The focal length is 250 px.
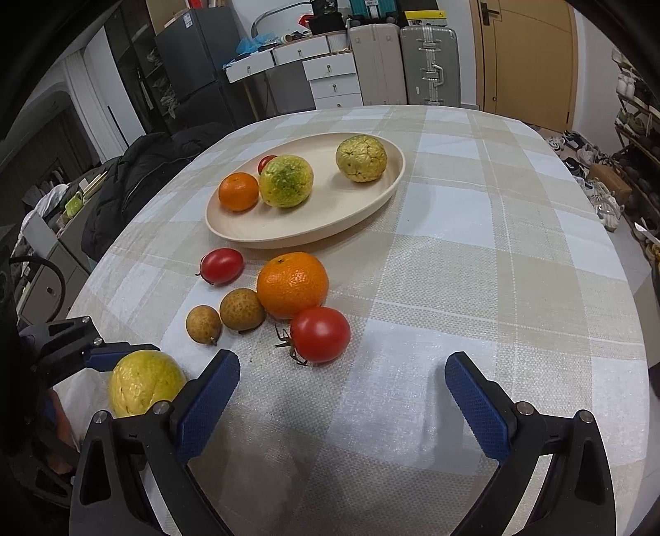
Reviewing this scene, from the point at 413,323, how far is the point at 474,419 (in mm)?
77

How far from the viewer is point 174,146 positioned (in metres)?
0.71

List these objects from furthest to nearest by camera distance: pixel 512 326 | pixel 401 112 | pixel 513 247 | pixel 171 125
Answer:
pixel 171 125 > pixel 401 112 > pixel 513 247 > pixel 512 326

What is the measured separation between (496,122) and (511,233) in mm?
369

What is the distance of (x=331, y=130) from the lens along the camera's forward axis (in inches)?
15.69

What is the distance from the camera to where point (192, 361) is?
15.7 centimetres

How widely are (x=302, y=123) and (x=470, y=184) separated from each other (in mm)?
408

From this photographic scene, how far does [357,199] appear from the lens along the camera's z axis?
228 millimetres

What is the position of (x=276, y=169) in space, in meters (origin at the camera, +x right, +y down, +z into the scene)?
(-0.058, -0.103, 0.204)

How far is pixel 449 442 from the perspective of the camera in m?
0.10

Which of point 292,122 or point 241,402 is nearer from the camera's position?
point 241,402

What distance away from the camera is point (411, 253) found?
7.18 inches

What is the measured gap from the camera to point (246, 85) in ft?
5.54

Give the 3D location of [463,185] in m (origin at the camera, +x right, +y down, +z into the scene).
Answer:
(0.127, -0.104, 0.227)

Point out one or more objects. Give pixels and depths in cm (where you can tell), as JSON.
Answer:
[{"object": "tomato", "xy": [319, 334], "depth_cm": 12.7}, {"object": "round table stand suitcases", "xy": [429, 62]}, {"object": "dark jacket", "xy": [136, 181], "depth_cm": 57.1}]

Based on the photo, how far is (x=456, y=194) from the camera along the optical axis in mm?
219

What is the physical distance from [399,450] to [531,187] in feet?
0.95

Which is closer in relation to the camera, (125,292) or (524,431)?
(524,431)
